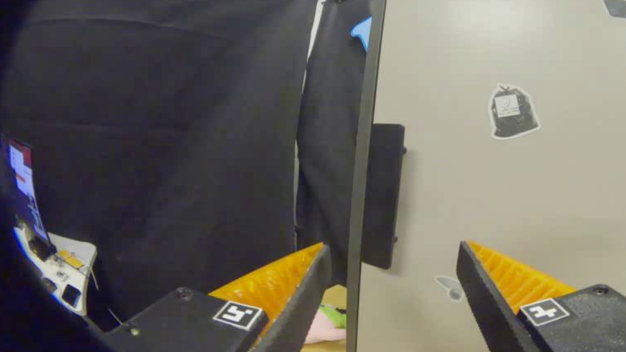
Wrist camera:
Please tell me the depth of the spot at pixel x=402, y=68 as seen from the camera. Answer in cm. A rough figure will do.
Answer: Looks like 24cm.
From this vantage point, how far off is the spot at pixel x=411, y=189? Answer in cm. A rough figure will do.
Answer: Depth: 24cm.
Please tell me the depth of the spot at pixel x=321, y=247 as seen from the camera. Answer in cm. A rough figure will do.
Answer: The spot at pixel x=321, y=247 sits about 15cm away.
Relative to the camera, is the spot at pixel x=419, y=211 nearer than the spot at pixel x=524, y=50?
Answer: No.
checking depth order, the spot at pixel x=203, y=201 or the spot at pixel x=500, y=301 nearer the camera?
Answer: Looks like the spot at pixel x=500, y=301.
